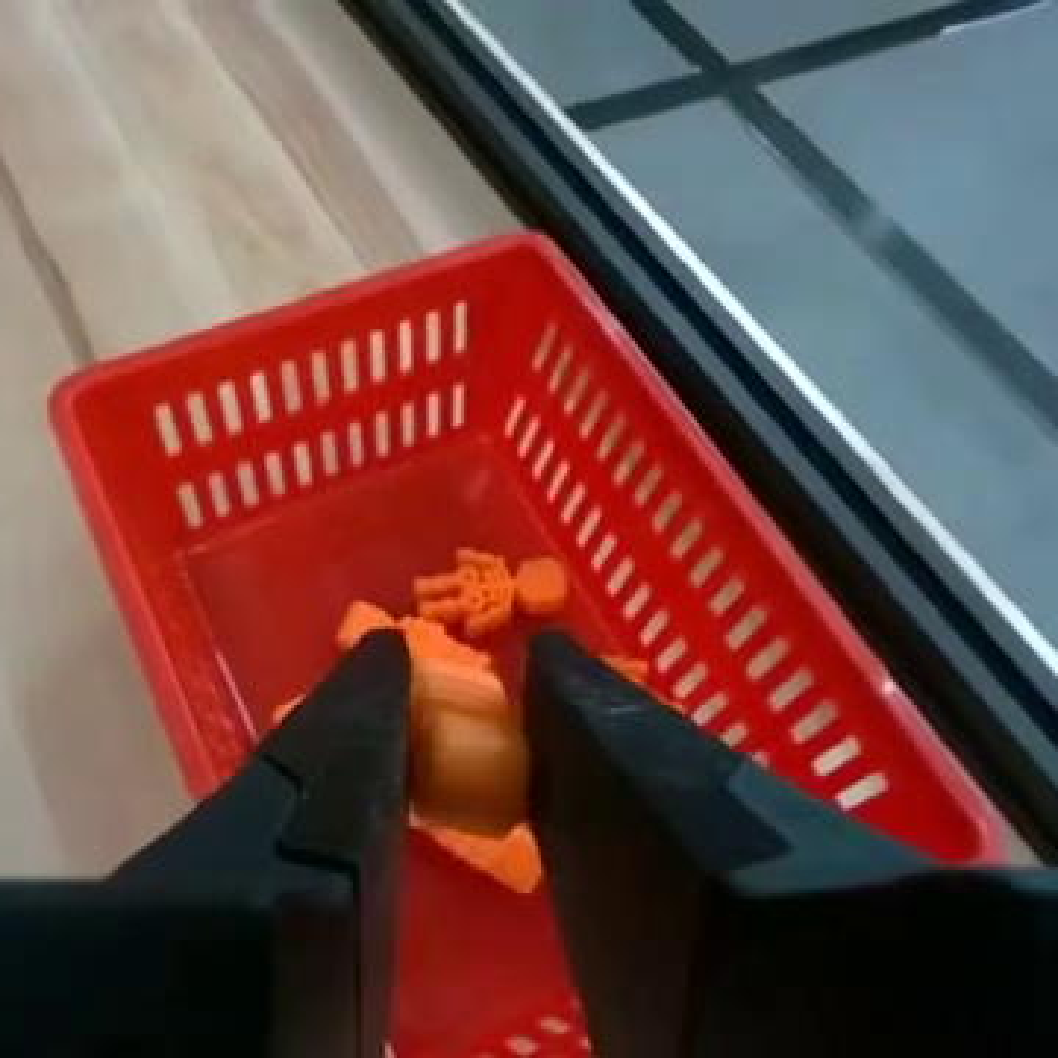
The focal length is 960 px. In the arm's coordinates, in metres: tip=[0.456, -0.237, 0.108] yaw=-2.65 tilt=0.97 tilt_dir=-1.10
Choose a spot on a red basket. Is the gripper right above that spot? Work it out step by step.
Red basket: at (430, 412)
Going straight down, the gripper lands at: (432, 902)
Gap right in the image ≈ 0.001 m
Gap up in the image ≈ 0.110 m
Image right, in the arm's axes = (cos(yaw), sin(yaw)) = (cos(-2.65), sin(-2.65)) = (-0.882, -0.472)
Image up, in the arm's axes = (-sin(yaw), cos(yaw)) = (0.472, -0.882)
Move = gap right · image right + gap up · image up = 0.001 · (-0.882, -0.472) + 0.110 · (0.472, -0.882) = (0.051, -0.097) m
Target = tip + move = (0.456, -0.237) + (0.051, -0.097) = (0.507, -0.334) m
Length of the move = √(0.051² + (-0.097)²) = 0.110 m
Lined up (within 0.02 m)? 0.110 ≥ 0.02, so no
